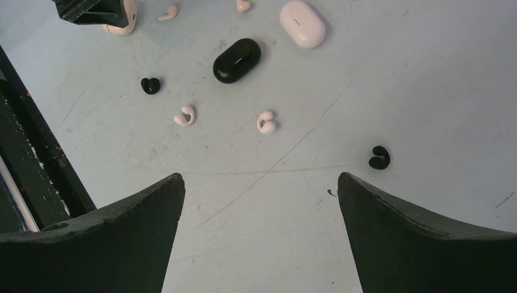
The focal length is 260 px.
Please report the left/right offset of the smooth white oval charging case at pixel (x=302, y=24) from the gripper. 5 cm right
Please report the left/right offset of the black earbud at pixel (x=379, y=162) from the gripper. 13 cm right
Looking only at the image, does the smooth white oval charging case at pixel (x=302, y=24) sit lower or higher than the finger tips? Higher
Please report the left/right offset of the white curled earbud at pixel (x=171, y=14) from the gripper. 12 cm left
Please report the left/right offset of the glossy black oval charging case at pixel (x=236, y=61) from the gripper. 3 cm left
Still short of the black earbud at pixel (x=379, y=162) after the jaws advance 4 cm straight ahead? Yep
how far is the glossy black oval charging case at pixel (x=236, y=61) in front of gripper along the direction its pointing 20 cm
